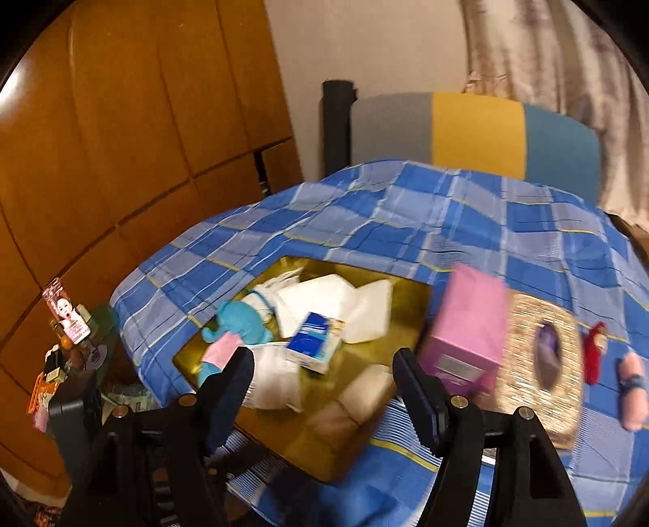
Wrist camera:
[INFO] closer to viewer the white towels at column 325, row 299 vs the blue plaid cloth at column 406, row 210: white towels
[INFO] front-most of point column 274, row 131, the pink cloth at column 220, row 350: pink cloth at column 220, row 350
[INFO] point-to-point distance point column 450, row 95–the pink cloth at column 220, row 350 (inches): 44
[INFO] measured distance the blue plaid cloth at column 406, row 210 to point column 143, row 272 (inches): 32
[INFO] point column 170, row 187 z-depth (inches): 33
